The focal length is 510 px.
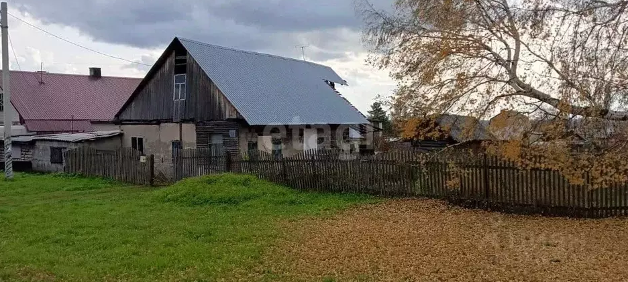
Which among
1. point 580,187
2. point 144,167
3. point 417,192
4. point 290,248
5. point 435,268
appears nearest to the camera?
point 435,268

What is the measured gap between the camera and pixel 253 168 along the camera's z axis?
18582 millimetres

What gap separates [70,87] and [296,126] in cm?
2266

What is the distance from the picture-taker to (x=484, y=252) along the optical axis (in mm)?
8841

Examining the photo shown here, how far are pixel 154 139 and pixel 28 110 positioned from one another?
46.1 ft

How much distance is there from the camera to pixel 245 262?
8212mm

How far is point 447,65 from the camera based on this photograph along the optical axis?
36.9 feet

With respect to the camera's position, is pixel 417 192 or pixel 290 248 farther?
pixel 417 192

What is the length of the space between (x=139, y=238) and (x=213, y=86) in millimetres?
12811

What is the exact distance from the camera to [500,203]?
43.9ft

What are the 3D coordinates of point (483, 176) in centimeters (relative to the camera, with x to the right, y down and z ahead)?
(456, 96, 1363)

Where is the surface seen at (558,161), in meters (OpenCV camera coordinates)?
(5.04, 0.43, 10.41)

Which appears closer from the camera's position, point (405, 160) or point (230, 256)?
point (230, 256)

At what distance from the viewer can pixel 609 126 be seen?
9215 mm

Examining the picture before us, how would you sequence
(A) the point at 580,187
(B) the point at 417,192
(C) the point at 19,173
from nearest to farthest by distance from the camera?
(A) the point at 580,187, (B) the point at 417,192, (C) the point at 19,173

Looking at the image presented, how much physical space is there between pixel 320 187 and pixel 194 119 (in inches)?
327

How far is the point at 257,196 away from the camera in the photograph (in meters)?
15.4

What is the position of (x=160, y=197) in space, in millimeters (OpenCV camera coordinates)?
(-4650, 1702, 15403)

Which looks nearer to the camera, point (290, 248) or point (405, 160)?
point (290, 248)

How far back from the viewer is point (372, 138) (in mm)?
31916

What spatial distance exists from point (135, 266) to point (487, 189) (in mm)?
9290

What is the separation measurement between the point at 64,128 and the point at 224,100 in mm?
18291

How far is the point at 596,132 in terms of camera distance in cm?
928
